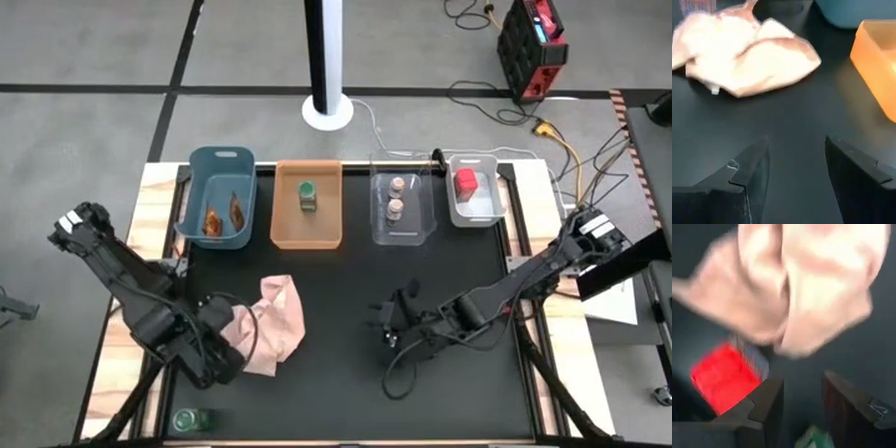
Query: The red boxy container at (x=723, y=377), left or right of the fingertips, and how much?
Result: Roughly 6.2 centimeters left.
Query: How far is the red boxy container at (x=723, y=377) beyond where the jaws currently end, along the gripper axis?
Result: About 6.3 centimeters.
